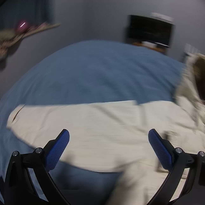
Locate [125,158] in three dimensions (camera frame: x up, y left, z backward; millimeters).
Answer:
(-118, -47, -176)

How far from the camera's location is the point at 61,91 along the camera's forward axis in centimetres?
37.2

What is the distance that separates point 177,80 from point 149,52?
381 mm

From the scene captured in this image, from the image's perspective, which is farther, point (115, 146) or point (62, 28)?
point (62, 28)

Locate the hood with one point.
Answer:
(204, 85)

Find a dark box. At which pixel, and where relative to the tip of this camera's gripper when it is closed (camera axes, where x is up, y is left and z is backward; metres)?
[150, 33], offset (1.080, -0.686, -0.909)

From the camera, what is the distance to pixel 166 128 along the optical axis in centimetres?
23.9

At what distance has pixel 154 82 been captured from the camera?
15.91 inches

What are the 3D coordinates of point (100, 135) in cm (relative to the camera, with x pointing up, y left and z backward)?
(-7.8, 0.5, -21.8)

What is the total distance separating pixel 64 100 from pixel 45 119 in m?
0.107

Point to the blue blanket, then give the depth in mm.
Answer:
(93, 71), 453 mm

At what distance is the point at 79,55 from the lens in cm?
59.2

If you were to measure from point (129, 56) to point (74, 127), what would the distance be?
569mm

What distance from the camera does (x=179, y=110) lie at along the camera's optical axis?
0.270m

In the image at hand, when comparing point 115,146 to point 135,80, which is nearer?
point 115,146

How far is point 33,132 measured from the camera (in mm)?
217

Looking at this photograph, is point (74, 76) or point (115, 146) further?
point (74, 76)

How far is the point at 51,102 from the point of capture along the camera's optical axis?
0.334 m

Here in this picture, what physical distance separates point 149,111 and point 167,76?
31.5 centimetres

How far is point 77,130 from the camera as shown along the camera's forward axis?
23.0 centimetres
